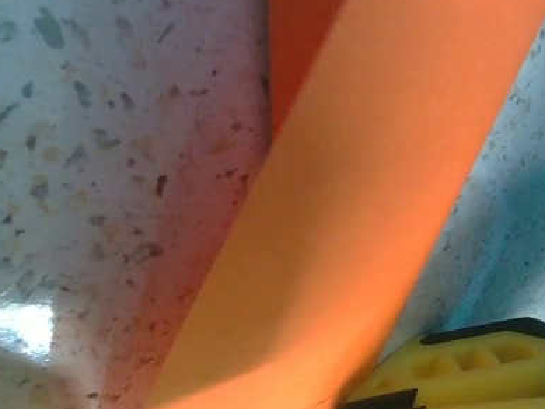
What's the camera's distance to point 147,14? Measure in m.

That's 0.078m.

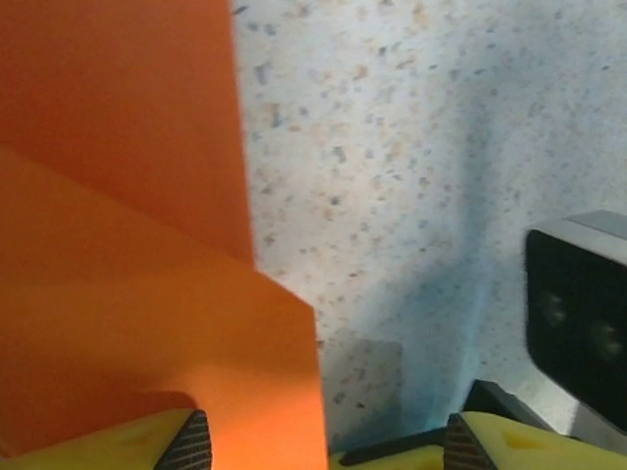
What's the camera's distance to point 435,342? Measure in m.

That's 0.183m.

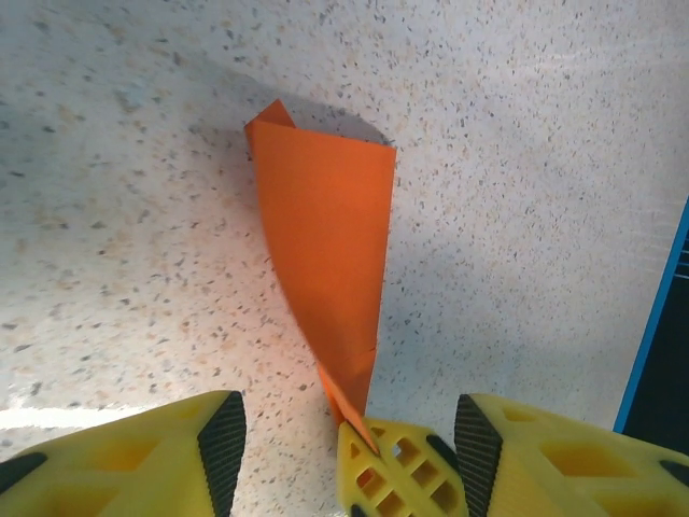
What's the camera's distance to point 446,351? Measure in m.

That's 0.266m.

